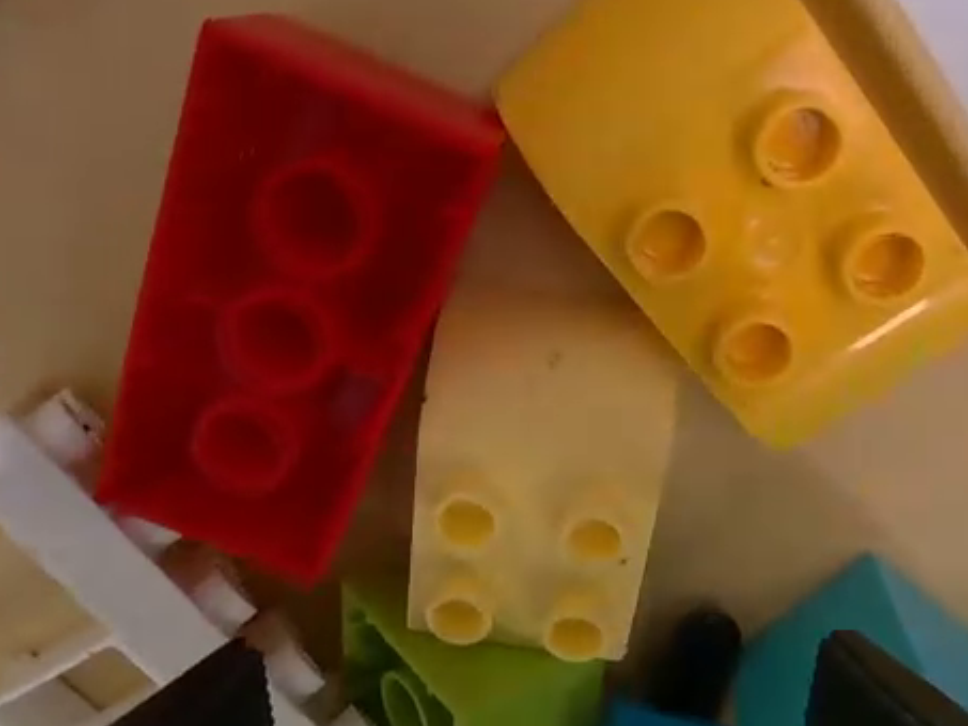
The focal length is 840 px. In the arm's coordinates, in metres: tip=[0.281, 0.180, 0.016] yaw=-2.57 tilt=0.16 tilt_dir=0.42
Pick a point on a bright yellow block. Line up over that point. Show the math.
Bright yellow block: pixel (712, 97)
Spot straight below the gripper: (566, 568)
Offset right in the picture ≈ 0.014 m
Offset up in the picture ≈ 0.061 m
Picture right, in the arm's axes = (cos(yaw), sin(yaw)) = (cos(-2.57), sin(-2.57)) = (-0.841, -0.541)
Picture up, in the arm's axes = (-sin(yaw), cos(yaw)) = (0.541, -0.841)
Move = offset right × picture right + offset up × picture up = 0.014 × (-0.841, -0.541) + 0.061 × (0.541, -0.841) = (0.021, -0.059) m
Goal = tip + move = (0.281, 0.180) + (0.021, -0.059) = (0.302, 0.121) m
Length of the move = √(0.021² + (-0.059)²) = 0.063 m
Lined up already (within 0.02 m)? 0.063 ≥ 0.02, so no
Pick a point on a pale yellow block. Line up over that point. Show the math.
Pale yellow block: pixel (543, 398)
Spot straight below the gripper: (566, 568)
Offset right in the picture ≈ -0.004 m
Offset up in the picture ≈ 0.024 m
Picture right, in the arm's axes = (cos(yaw), sin(yaw)) = (cos(-2.57), sin(-2.57)) = (-0.841, -0.541)
Picture up, in the arm's axes = (-sin(yaw), cos(yaw)) = (0.541, -0.841)
Move = offset right × picture right + offset up × picture up = -0.004 × (-0.841, -0.541) + 0.024 × (0.541, -0.841) = (0.016, -0.018) m
Goal = tip + move = (0.281, 0.180) + (0.016, -0.018) = (0.297, 0.162) m
Length of the move = √(0.016² + (-0.018)²) = 0.024 m
Lined up already (within 0.02 m)? 0.024 ≥ 0.02, so no
